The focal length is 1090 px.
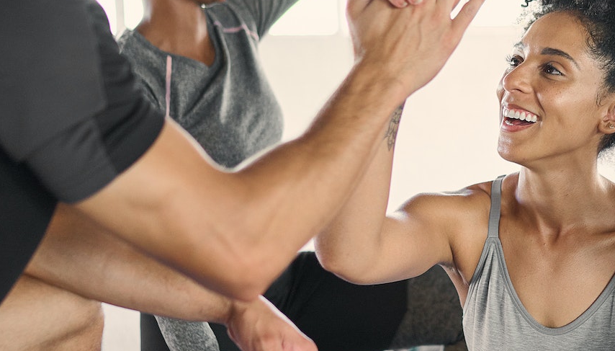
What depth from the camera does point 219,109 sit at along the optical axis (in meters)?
2.31

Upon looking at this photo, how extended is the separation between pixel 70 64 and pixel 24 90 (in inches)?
2.1

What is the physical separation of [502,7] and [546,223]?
414 cm

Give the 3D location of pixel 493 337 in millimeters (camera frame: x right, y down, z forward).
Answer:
(292, 255, 1703)

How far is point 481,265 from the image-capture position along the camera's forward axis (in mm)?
1749

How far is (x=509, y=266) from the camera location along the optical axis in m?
1.73

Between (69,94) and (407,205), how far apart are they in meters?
0.70

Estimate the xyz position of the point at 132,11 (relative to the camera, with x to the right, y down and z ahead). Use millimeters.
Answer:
(-771, -731, 4960)

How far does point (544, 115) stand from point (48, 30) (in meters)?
0.86

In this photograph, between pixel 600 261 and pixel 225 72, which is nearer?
pixel 600 261

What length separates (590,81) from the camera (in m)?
1.78

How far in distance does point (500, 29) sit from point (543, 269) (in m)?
4.04

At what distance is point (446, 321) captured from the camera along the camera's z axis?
2.26 m

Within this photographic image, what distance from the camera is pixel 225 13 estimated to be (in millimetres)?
2556

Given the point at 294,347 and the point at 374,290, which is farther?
the point at 374,290

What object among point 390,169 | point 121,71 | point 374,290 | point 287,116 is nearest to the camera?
point 121,71

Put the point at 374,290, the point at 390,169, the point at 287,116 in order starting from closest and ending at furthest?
the point at 390,169
the point at 374,290
the point at 287,116

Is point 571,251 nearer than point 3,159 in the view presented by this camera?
No

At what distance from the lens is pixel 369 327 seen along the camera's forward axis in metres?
2.27

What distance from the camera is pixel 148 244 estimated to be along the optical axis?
125 centimetres

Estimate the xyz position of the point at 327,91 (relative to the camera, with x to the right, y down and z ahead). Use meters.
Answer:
(0.09, -0.40, 5.16)

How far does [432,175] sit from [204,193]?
4.26m

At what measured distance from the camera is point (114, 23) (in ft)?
16.1
